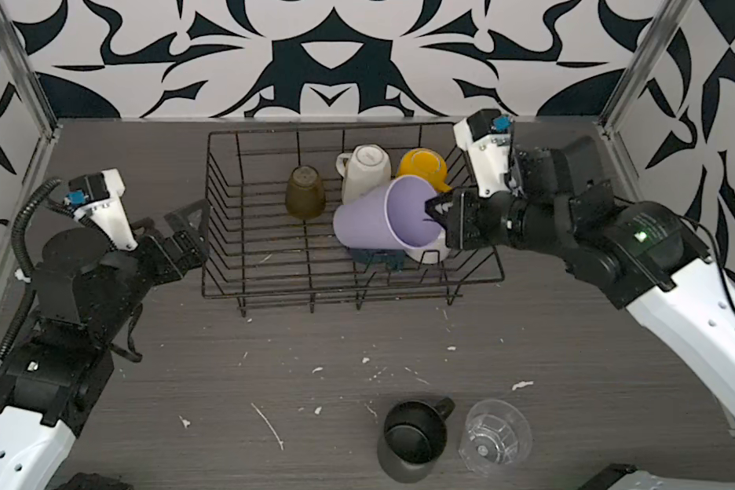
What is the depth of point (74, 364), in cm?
52.2
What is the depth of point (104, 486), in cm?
67.6
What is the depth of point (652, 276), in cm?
46.0
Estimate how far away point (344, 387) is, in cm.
89.3
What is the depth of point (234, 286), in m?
0.973
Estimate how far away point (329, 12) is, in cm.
109.6
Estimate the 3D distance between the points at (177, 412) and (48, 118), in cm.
70.4
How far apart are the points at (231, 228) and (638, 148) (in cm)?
82.4
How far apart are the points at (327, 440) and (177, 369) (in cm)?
24.9
